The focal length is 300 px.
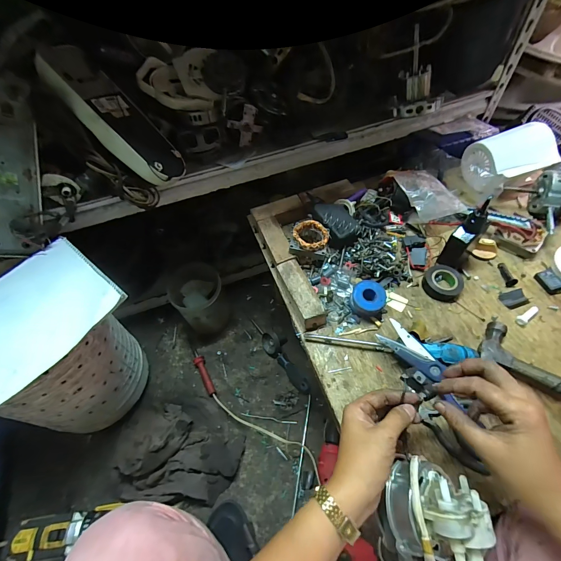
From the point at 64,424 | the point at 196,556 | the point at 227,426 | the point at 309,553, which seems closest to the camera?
the point at 309,553

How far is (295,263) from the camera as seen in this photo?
541 millimetres

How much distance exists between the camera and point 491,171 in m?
0.60

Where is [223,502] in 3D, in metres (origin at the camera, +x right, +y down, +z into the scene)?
(-0.120, 0.466, 0.629)

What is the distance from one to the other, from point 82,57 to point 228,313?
0.64 meters

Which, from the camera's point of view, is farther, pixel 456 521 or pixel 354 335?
pixel 354 335

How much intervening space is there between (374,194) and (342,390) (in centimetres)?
40.7

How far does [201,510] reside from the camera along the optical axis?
0.63 meters

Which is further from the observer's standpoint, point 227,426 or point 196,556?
point 227,426

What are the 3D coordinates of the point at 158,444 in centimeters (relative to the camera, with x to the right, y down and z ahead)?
(-25.8, 34.7, 63.3)

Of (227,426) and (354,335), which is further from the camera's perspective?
(227,426)

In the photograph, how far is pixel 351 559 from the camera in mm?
541

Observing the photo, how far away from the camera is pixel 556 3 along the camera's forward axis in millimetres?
708

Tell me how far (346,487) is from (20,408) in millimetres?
529

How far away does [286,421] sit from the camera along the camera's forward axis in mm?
726

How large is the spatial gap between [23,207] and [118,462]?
0.54 meters

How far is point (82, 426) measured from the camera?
65.1 cm

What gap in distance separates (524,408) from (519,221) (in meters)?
0.39

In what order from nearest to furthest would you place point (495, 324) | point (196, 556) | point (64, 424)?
point (196, 556), point (495, 324), point (64, 424)

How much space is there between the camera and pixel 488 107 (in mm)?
725

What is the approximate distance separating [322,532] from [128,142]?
0.60m

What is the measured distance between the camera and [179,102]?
57.7 cm

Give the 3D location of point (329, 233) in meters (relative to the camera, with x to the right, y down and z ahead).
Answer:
(0.089, -0.087, 0.549)
